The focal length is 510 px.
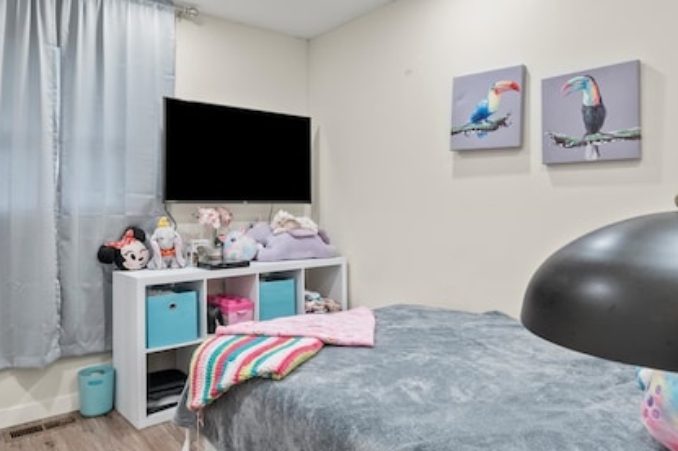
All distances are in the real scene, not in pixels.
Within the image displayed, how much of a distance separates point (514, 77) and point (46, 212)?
99.9 inches

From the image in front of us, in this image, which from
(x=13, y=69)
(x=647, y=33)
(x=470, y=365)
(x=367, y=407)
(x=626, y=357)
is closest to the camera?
(x=626, y=357)

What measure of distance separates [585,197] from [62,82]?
109 inches

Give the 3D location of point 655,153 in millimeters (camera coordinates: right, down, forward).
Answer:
(1294, -295, 2123)

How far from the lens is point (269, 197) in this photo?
3.45m

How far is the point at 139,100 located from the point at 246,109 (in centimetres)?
69

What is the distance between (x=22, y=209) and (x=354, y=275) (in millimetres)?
2084

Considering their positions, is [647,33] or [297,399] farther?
[647,33]

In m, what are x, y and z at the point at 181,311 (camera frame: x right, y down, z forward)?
(-0.89, 0.49, 2.83)

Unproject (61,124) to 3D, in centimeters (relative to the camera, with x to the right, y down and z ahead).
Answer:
(-154, -56, 272)

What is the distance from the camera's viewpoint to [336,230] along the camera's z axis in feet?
12.1

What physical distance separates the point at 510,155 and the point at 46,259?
2506 mm

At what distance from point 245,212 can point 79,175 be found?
1134 mm

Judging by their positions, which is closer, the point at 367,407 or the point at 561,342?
the point at 561,342

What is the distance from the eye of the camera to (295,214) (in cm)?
381

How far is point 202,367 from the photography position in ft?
6.11

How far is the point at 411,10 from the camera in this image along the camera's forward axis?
3.12 meters

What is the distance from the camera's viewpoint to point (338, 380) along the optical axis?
1.62 meters

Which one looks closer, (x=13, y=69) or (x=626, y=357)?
(x=626, y=357)

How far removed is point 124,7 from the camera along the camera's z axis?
2922mm

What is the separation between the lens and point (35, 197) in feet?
8.62

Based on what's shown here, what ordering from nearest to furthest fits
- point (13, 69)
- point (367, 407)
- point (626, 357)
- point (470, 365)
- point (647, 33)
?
point (626, 357), point (367, 407), point (470, 365), point (647, 33), point (13, 69)

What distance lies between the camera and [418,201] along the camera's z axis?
122 inches
